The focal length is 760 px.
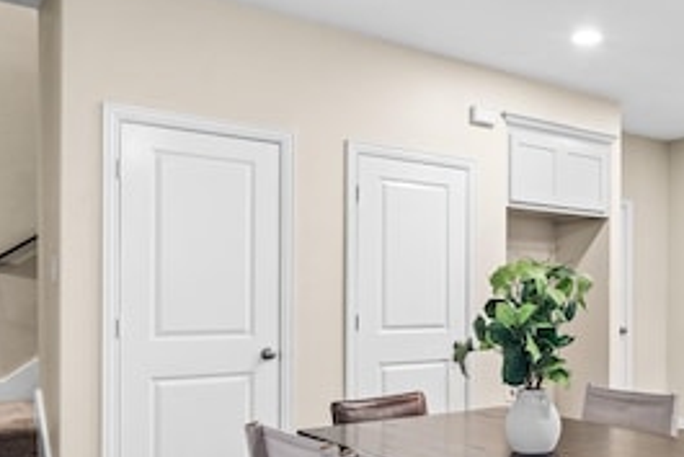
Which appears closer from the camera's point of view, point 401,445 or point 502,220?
point 401,445

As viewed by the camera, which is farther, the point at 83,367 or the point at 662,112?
the point at 662,112

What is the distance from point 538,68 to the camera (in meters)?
5.08

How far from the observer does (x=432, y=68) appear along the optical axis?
4.92 meters

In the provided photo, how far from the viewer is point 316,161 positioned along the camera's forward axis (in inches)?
177

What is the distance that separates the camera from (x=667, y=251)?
6.84 meters

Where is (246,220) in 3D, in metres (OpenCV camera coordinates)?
(-0.46, -0.03, 4.29)

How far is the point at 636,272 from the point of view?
665cm

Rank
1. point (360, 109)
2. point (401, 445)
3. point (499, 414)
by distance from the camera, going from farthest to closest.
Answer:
point (360, 109), point (499, 414), point (401, 445)

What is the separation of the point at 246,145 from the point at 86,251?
37.3 inches

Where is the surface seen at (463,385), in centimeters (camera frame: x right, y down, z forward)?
(78, 101, 481)

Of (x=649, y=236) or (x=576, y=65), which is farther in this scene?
(x=649, y=236)

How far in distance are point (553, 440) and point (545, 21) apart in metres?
2.78

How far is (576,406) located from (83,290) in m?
3.54

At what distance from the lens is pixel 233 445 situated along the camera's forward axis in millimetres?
4136

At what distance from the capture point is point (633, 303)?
6592 mm

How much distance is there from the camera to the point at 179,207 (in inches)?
164

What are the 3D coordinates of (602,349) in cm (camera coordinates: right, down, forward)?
(200, 93, 559)

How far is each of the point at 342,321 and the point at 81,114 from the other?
5.38ft

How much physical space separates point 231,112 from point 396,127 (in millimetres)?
992

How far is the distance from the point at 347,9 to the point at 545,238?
8.65 ft

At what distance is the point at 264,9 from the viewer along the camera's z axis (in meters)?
4.43

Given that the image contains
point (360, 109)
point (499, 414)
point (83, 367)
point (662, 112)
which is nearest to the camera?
point (499, 414)
